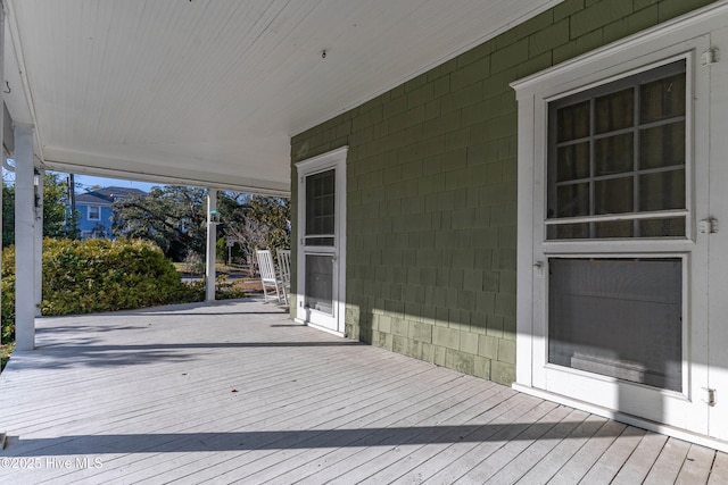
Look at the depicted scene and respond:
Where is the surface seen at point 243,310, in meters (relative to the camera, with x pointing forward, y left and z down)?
(6.78, 2.07, 1.18)

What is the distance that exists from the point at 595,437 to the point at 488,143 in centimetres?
214

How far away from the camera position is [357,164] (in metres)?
4.61

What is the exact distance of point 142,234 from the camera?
1831 centimetres

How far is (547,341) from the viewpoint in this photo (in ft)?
8.99

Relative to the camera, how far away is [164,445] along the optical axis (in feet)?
6.73

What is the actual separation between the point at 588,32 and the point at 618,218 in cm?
125

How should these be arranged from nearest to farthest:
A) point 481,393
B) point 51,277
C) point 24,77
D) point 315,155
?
1. point 481,393
2. point 24,77
3. point 315,155
4. point 51,277

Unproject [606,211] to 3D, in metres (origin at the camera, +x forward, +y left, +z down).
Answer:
(2.49, -1.54, -0.19)

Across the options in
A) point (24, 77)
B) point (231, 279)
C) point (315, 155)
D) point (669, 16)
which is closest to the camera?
point (669, 16)

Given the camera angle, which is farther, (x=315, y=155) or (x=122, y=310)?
(x=122, y=310)

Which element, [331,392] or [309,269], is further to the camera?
[309,269]

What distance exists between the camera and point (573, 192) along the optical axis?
2.65 metres

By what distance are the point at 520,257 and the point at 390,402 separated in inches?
55.2

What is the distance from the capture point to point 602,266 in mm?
2514

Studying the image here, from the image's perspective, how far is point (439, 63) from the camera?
141 inches

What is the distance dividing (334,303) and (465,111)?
272cm

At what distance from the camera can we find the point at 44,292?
6234 mm

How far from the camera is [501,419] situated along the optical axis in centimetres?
241

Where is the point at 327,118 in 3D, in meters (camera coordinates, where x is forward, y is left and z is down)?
(5.06, 0.48, -1.60)

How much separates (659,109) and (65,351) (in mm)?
5355

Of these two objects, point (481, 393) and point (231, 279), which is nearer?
point (481, 393)

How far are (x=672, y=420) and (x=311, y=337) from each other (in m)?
3.42
